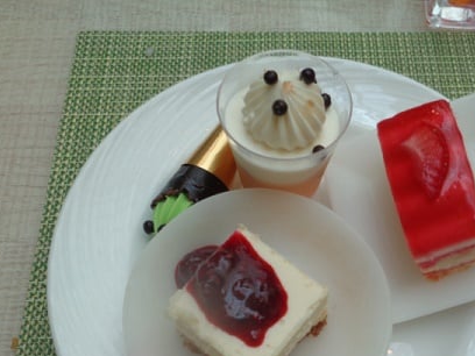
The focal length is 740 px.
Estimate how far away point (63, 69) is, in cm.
44.5
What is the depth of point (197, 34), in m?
0.45
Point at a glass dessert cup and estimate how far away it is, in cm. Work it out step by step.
Location: (270, 158)
Edges: (278, 50), (286, 190)
Size in the image = sqrt((286 - 278)^2 + (190 - 50)^2) = 140 px
Physical size: about 6.8 cm
Depth = focal length * physical size / size in the image = 740 * 6.8 / 140 = 35.9 cm
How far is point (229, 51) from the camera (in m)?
0.44
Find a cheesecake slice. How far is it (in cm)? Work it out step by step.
Location: (435, 191)
Edges: (410, 109), (459, 268)
Size in the image = sqrt((459 - 410)^2 + (268 - 109)^2) = 166 px
Physical size: about 7.9 cm
Depth = focal length * physical size / size in the image = 740 * 7.9 / 166 = 35.2 cm
